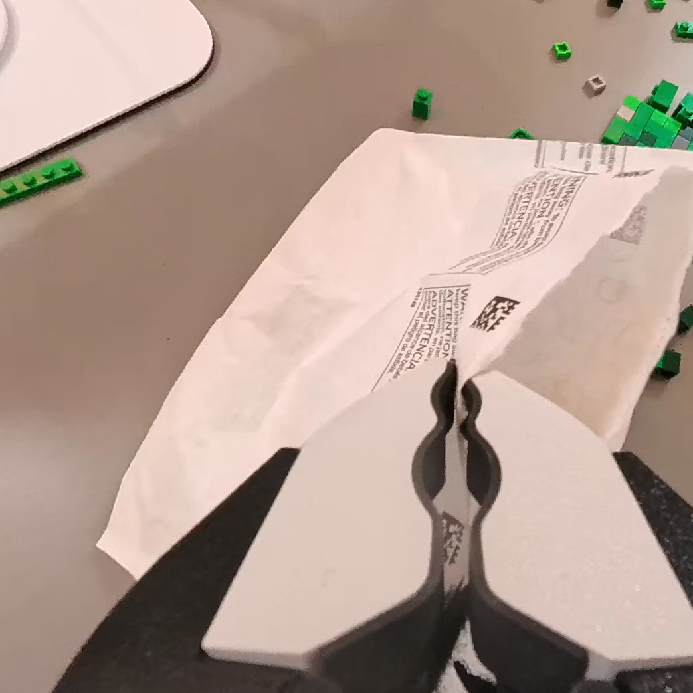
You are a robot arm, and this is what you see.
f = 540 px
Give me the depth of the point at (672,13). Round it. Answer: 12 inches
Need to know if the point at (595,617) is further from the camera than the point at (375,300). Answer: no
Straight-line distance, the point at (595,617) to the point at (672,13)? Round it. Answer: 14 inches
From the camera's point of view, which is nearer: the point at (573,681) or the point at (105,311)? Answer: the point at (573,681)
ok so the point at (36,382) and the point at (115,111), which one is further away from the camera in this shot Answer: the point at (115,111)
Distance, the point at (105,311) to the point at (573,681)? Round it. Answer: 9 inches
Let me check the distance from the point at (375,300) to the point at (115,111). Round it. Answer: 6 inches
